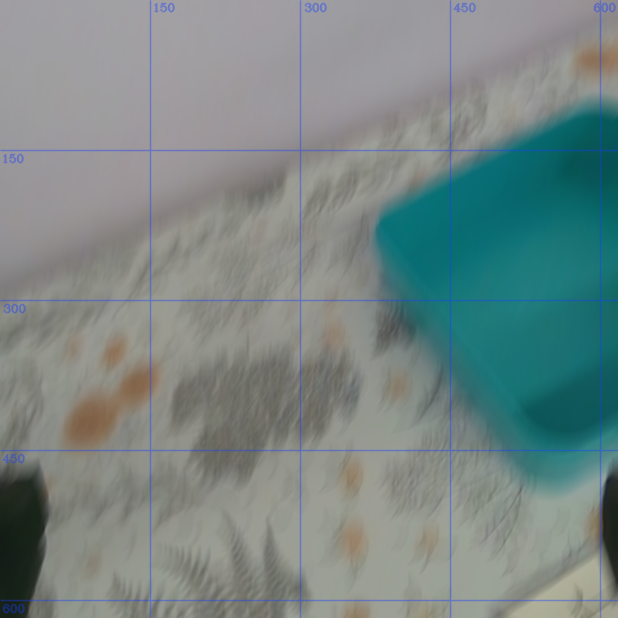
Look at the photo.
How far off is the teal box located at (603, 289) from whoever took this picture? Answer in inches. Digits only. 14.7
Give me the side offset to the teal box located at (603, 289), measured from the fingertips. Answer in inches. right 7.1
